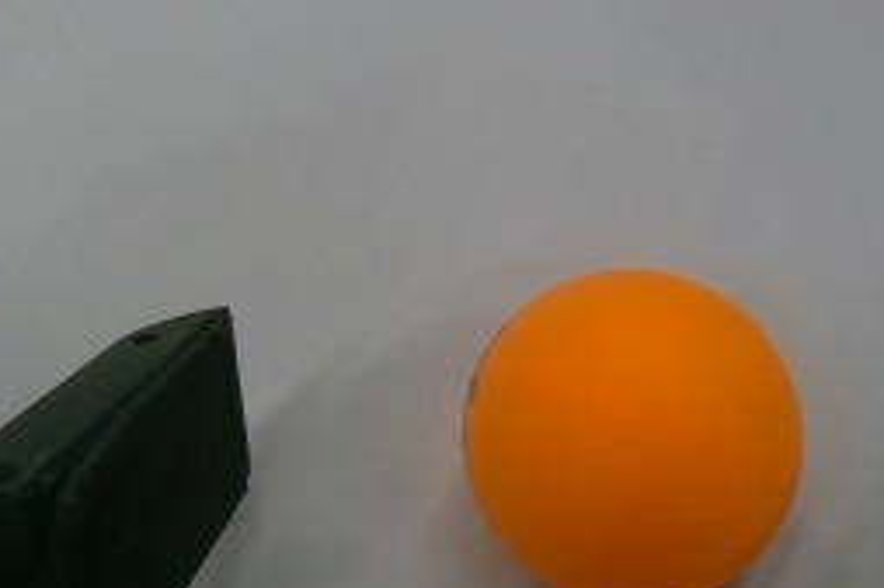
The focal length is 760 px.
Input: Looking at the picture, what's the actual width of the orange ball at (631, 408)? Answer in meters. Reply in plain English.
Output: Probably around 0.038 m.
